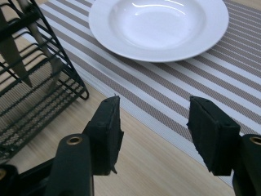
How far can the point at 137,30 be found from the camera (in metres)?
0.29

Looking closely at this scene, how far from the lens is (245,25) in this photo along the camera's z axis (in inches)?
11.37

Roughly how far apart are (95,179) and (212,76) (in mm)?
198

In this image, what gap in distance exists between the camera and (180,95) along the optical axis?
230mm

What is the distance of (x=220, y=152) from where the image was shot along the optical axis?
70mm

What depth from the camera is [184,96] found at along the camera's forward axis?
22.8 centimetres

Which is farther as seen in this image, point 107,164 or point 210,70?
point 210,70

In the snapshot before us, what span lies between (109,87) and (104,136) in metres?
0.18

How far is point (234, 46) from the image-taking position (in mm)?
267

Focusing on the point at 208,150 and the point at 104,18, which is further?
the point at 104,18

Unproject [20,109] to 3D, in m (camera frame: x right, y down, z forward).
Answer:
(-0.144, 0.015, 0.239)

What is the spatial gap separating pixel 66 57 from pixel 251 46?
26.8 centimetres

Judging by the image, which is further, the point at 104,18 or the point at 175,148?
the point at 104,18

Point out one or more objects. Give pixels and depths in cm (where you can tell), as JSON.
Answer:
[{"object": "rack", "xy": [2, 101]}, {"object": "plate", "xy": [158, 27], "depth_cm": 29.0}, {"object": "mat", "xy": [244, 77], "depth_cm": 23.5}]

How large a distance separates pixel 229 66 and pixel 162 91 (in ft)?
0.35

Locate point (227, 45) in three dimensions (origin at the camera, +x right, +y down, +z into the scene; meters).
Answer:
(0.151, -0.082, 0.268)

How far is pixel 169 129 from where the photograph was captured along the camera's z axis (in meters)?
0.21

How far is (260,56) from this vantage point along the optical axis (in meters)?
0.25
